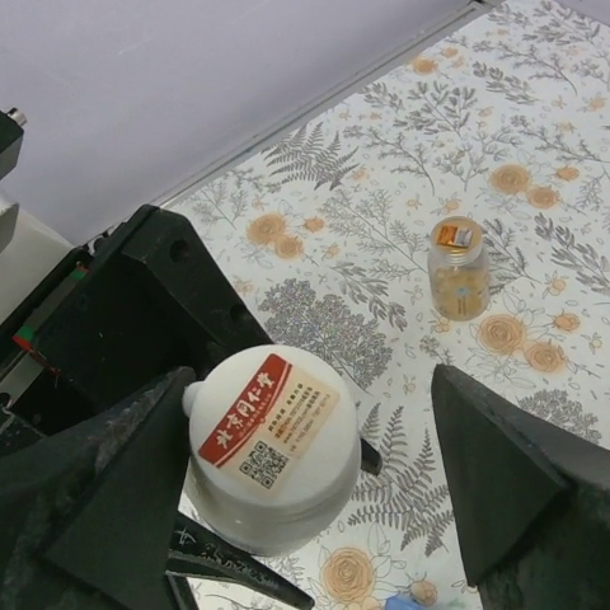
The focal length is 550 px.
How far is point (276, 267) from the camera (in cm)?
58.7
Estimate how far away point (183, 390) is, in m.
0.13
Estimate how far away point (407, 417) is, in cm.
46.6
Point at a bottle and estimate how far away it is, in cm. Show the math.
Location: (459, 263)
Edges: (428, 269), (489, 269)
Span in pixels = 489 − 428 = 61 px
Physical span ≈ 4.9 cm
Depth = focal length × physical span / span in pixels = 550 × 4.9 / 61 = 44.2 cm
